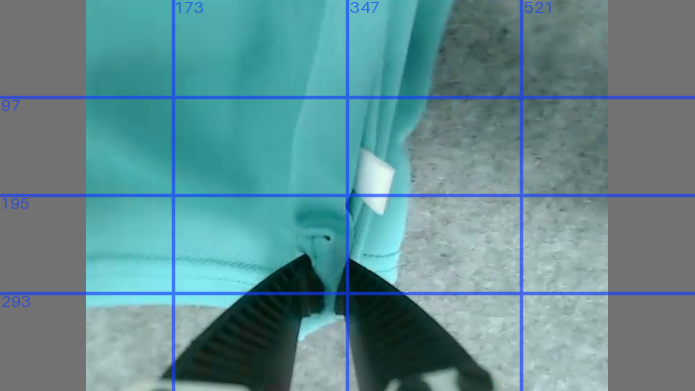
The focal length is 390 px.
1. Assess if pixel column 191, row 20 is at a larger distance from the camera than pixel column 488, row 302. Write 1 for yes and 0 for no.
0
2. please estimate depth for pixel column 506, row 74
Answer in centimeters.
Approx. 14.9 cm.
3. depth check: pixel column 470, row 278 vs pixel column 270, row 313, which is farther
Pixel column 470, row 278.
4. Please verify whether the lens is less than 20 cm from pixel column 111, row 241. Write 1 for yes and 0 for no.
1
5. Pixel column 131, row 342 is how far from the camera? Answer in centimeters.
Approx. 16.3 cm.
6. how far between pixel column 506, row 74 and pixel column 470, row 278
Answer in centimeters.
Approx. 9.2 cm.
